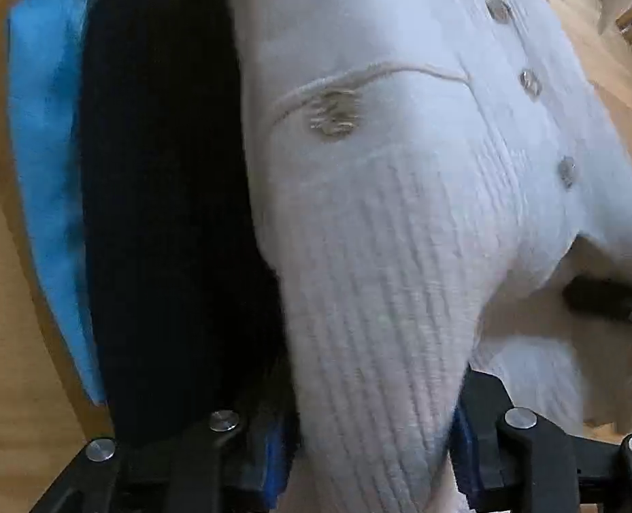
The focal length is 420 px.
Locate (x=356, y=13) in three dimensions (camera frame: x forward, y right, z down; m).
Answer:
(0.092, 0.009, -0.060)

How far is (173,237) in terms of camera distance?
12.0cm

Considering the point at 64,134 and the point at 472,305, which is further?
the point at 64,134

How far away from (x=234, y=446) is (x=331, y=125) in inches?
2.74

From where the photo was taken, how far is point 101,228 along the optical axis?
0.112 meters

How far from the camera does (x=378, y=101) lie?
0.281 ft

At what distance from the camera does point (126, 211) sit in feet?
0.382

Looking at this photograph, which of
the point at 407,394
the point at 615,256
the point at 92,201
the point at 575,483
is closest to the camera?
the point at 575,483

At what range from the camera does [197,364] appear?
11.4 centimetres

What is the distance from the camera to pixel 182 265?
119 mm

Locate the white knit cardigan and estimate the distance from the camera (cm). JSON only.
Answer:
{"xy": [396, 150], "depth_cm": 8.3}

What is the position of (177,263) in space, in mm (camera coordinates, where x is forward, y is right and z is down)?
(119, -41, 2)

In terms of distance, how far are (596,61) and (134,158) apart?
587 mm

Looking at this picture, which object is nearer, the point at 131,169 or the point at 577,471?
the point at 577,471

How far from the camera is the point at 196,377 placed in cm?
11.3

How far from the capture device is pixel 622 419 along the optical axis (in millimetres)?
169

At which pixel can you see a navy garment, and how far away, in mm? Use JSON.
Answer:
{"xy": [158, 177], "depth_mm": 123}

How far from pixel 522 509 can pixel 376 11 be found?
112 millimetres

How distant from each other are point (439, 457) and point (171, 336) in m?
0.077
